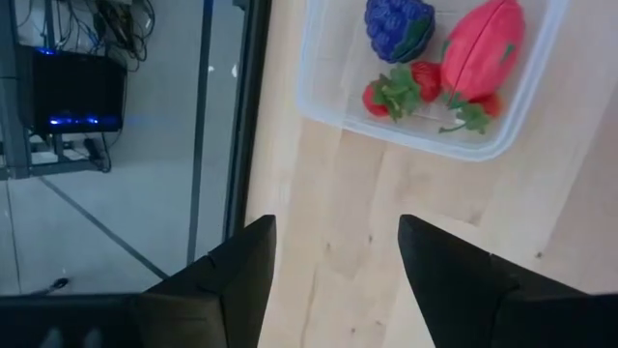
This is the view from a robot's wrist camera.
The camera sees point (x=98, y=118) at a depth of 210.1 cm.
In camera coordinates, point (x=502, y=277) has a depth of 6.3 cm.
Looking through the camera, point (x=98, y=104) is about 207.1 cm away.
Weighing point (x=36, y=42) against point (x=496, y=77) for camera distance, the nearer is point (x=496, y=77).
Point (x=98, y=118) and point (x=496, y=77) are 248.3 cm apart.
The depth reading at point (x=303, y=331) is 38.4 cm.
